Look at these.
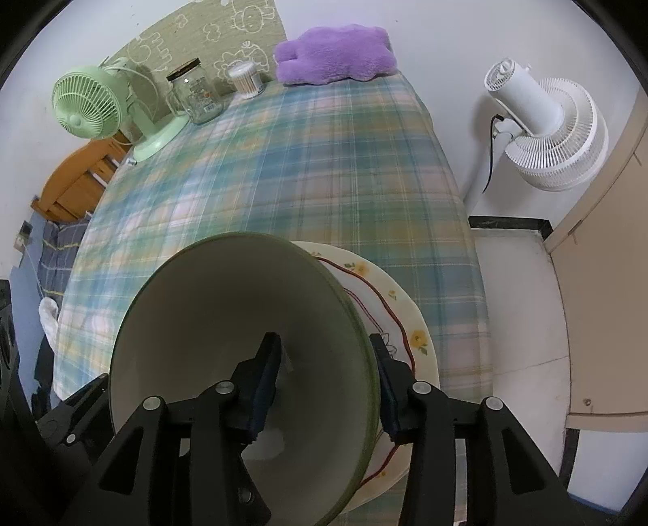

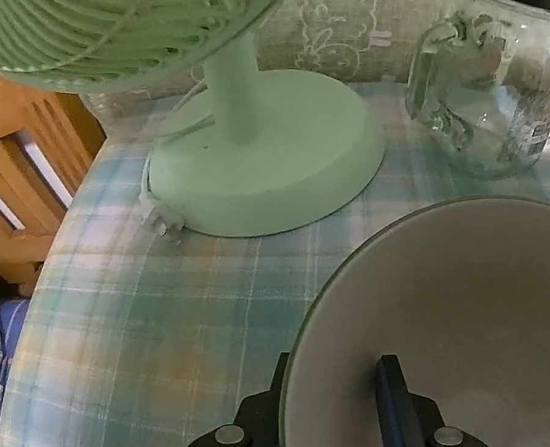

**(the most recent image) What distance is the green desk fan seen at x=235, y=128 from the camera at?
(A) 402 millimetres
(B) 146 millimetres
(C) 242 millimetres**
C

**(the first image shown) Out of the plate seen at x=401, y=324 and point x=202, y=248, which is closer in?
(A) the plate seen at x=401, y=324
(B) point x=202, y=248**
B

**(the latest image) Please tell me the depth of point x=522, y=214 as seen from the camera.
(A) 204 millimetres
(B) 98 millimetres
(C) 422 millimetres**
B

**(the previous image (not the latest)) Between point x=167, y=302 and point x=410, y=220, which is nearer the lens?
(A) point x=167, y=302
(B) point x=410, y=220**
A

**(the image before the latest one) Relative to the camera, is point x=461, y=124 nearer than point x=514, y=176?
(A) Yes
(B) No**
A

